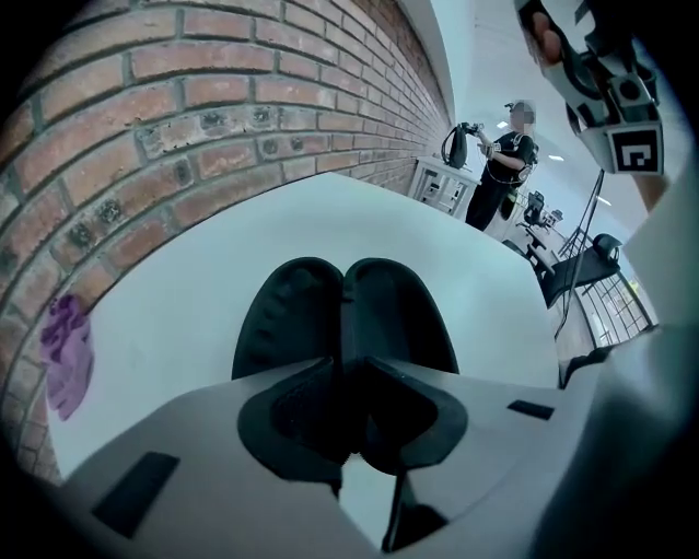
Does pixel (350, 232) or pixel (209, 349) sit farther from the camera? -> Pixel (350, 232).
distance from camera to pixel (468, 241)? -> Around 30.4 cm.
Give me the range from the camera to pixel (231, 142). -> Around 19.6 cm.
